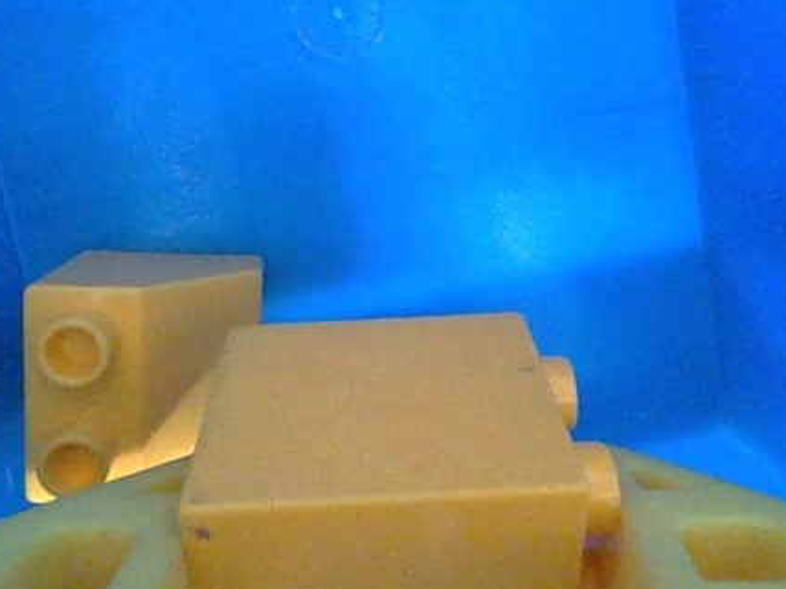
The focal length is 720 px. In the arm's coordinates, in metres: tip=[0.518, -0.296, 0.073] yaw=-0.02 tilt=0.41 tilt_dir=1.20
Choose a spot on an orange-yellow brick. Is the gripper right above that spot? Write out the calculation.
Orange-yellow brick: pixel (377, 476)
Spot straight below the gripper: (404, 490)
Gap right in the picture ≈ -0.005 m
Gap up in the picture ≈ 0.012 m
Picture right, in the arm's axes = (cos(yaw), sin(yaw)) = (cos(-0.02), sin(-0.02)) = (1.000, -0.020)
Picture up, in the arm's axes = (-sin(yaw), cos(yaw)) = (0.020, 1.000)
Move = gap right × picture right + gap up × picture up = -0.005 × (1.000, -0.020) + 0.012 × (0.020, 1.000) = (-0.005, 0.012) m
Target = tip + move = (0.518, -0.296) + (-0.005, 0.012) = (0.513, -0.284) m
Length of the move = √((-0.005)² + 0.012²) = 0.013 m
Lined up (within 0.02 m)? 0.013 < 0.02, so yes
